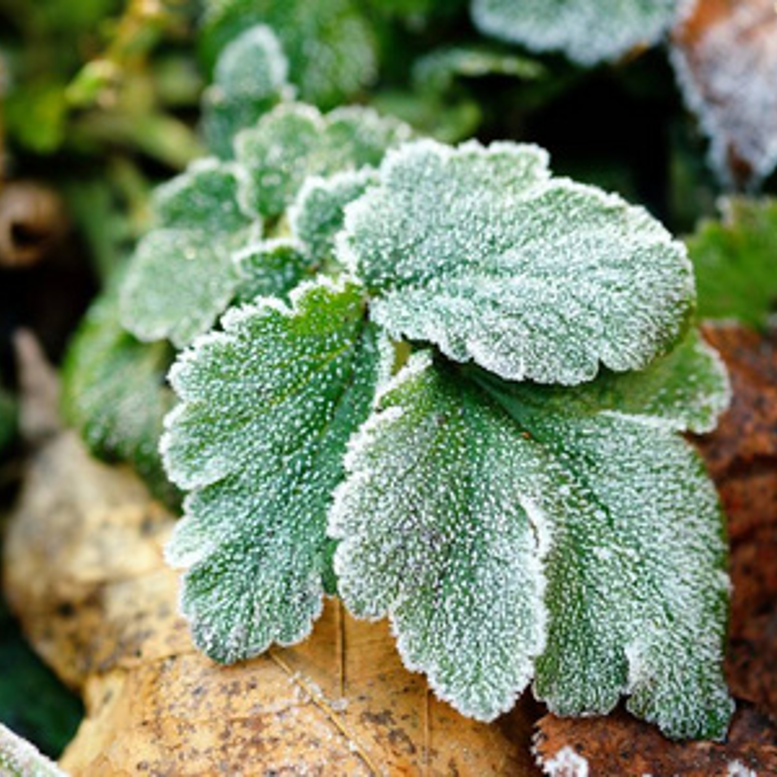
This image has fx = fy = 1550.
[request] Is the rosette of leaves at x=441, y=418 more than 10 cm in width?
[reply] No
[request] 10 cm of clearance, enough for the small green leaflet at x=552, y=516?
[reply] Yes
